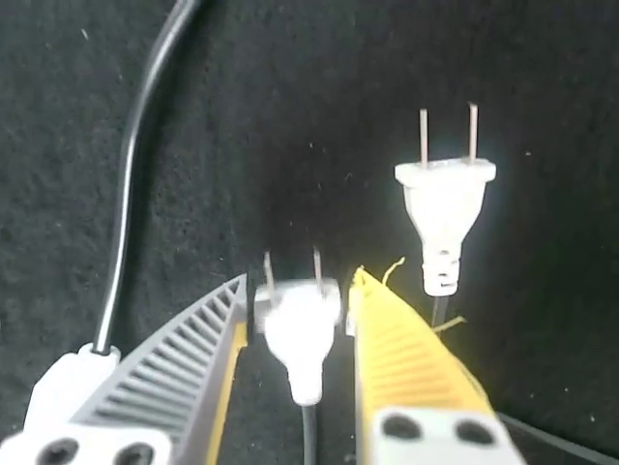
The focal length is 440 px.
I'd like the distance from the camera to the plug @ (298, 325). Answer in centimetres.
11.0 centimetres

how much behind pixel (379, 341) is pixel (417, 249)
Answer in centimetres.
2.4 centimetres

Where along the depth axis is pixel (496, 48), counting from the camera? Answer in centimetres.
11.1 centimetres

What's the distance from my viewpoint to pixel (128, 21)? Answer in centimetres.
10.8 centimetres

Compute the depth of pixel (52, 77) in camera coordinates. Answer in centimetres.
11.3 centimetres

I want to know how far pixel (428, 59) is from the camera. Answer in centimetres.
10.9 centimetres

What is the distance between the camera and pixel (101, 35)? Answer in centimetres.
11.2 centimetres

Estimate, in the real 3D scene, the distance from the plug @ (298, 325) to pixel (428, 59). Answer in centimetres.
7.3 centimetres

